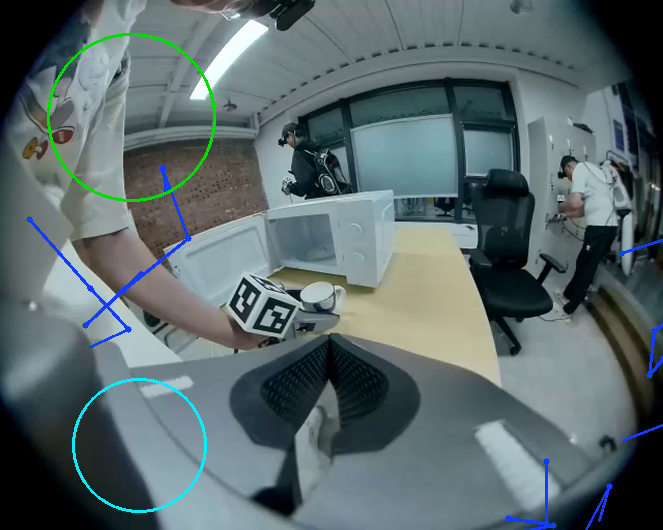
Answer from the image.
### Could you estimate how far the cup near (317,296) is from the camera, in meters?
0.32 m.

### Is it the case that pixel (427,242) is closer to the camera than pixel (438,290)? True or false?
False

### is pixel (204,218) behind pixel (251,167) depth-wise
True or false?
False

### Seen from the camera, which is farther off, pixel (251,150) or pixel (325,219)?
I'd go with pixel (251,150).

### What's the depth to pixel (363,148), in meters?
Around 2.05 m.

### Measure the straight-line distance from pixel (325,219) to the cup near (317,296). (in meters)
Just about 0.49 m.

